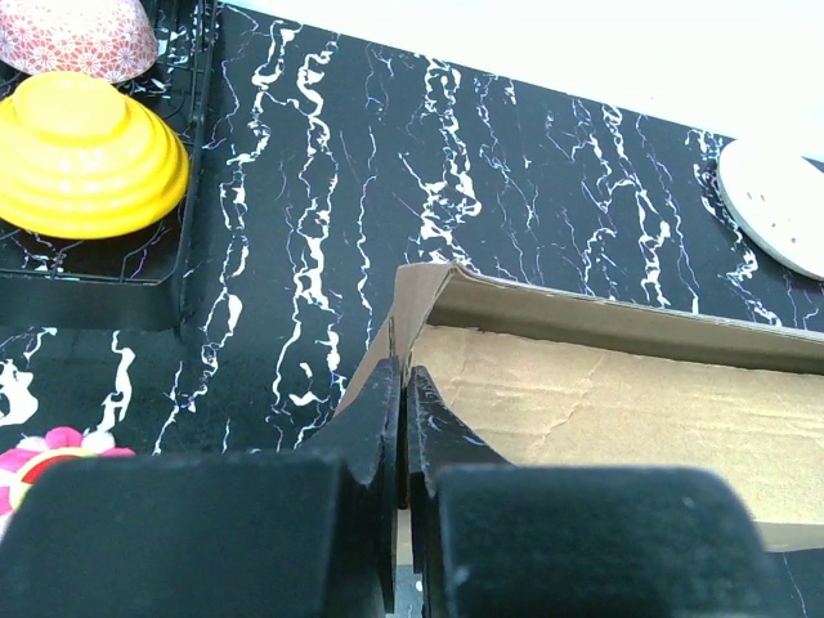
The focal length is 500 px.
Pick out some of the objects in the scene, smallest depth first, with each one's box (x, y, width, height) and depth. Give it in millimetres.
1. pink flower toy: [0, 427, 135, 111]; 249 mm
2. yellow bowl: [0, 72, 189, 167]; 288 mm
3. black dish rack: [0, 0, 216, 331]; 306 mm
4. pink patterned bowl: [0, 0, 158, 84]; 359 mm
5. white plate: [717, 139, 107, 142]; 587 mm

